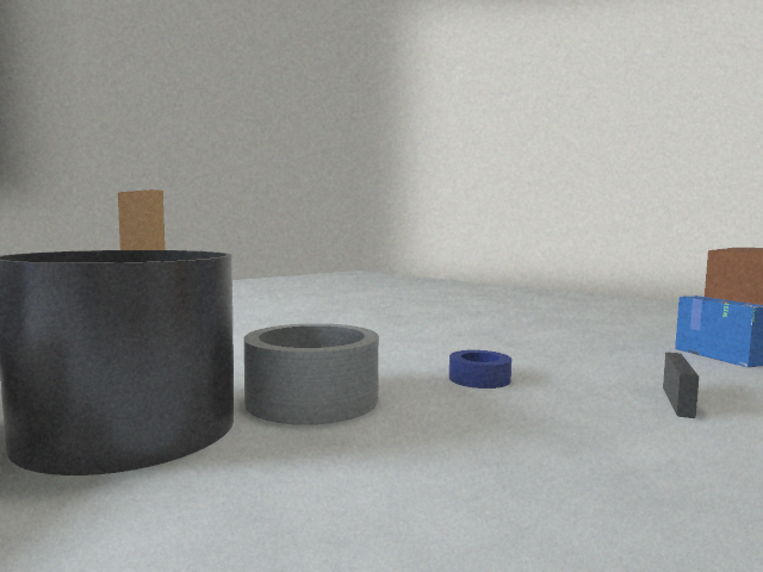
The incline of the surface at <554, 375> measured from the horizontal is 0°.
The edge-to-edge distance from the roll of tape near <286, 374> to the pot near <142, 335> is 1.0 centimeters.
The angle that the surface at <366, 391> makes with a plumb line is 0°.
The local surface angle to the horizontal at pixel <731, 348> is 90°.
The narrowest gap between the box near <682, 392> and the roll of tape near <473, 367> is 11.6 centimeters.
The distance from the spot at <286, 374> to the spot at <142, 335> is 9.6 centimeters.
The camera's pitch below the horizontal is 7°.
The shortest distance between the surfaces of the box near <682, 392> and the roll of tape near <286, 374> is 20.6 centimeters.
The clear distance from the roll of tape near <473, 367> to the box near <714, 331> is 23.1 centimeters.
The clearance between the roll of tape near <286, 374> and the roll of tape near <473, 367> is 7.2 centimeters.
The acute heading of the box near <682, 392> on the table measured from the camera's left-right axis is 69°.
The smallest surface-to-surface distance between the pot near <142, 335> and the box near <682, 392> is 29.7 centimeters.
